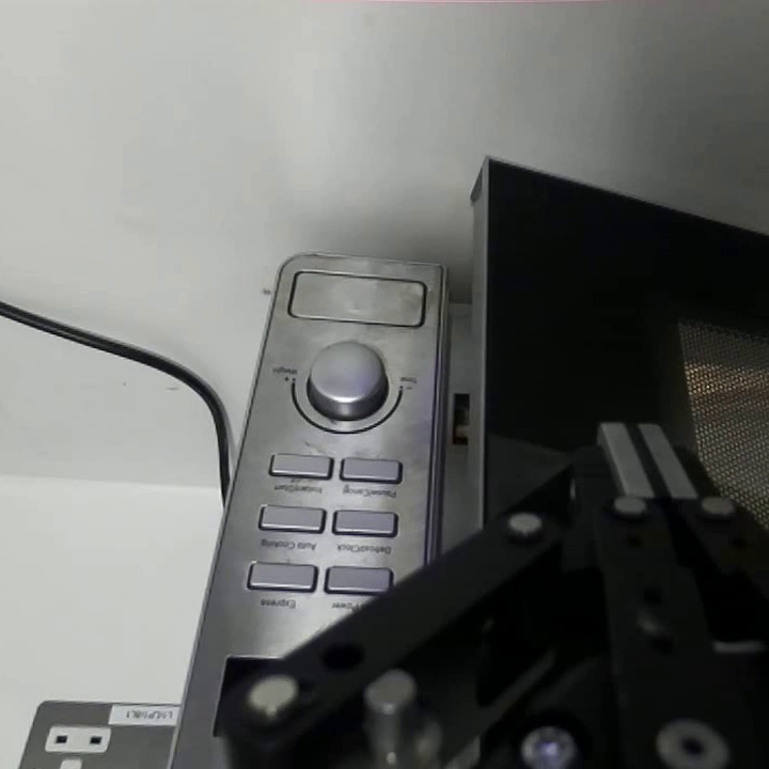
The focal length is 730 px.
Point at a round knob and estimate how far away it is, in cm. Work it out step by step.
Position in the image: (348, 380)
Edge pixels: (307, 381), (388, 381)
Span in the image = 388 - 307 = 81 px
Physical span ≈ 3.2 cm
Depth = focal length · physical span / span in the image = 730 · 3.2 / 81 = 28.8 cm
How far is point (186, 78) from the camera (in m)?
0.28
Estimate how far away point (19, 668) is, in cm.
51.2
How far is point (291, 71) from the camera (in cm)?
27.8
